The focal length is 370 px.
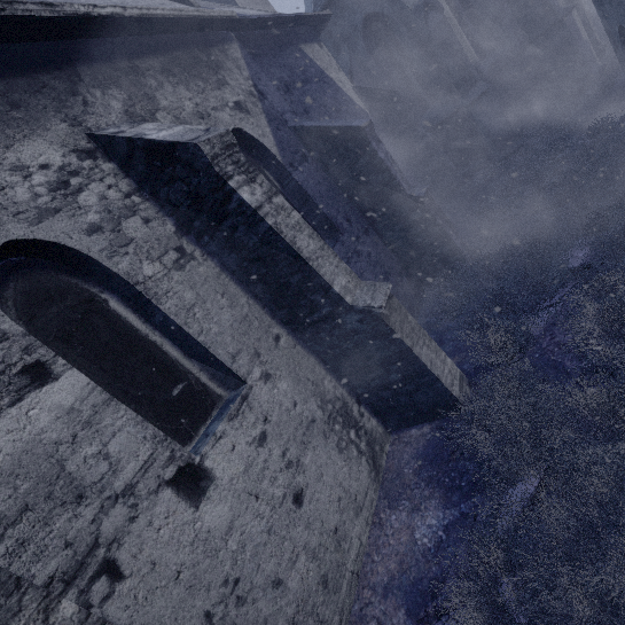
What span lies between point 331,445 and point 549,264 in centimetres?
481

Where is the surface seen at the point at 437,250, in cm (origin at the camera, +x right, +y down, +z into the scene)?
(294, -143, 848)

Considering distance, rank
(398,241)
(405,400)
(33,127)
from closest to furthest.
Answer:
(33,127) < (405,400) < (398,241)

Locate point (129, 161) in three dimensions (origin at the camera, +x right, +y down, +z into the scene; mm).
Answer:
(-2188, -1808, 4637)

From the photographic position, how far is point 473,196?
12.1m

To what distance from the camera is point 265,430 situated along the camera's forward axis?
4523mm

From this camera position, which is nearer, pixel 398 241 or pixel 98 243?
pixel 98 243

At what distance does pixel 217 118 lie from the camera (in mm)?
6484

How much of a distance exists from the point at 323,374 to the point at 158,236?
2.95 m

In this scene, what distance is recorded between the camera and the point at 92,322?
13.5ft

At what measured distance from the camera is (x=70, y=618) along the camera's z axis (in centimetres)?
188

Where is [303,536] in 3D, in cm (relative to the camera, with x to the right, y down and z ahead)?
(-10, 266, 425)

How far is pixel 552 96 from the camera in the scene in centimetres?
1264

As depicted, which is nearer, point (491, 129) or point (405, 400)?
point (405, 400)

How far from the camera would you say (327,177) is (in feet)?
27.2

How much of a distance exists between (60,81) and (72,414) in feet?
13.2

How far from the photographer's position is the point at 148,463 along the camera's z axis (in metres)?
3.53

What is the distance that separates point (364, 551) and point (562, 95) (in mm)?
15108

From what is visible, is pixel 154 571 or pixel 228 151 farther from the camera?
pixel 228 151

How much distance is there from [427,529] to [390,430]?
1.91m

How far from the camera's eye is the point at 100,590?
2923mm

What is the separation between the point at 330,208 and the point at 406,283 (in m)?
2.61

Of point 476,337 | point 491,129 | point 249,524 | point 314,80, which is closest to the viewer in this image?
point 249,524
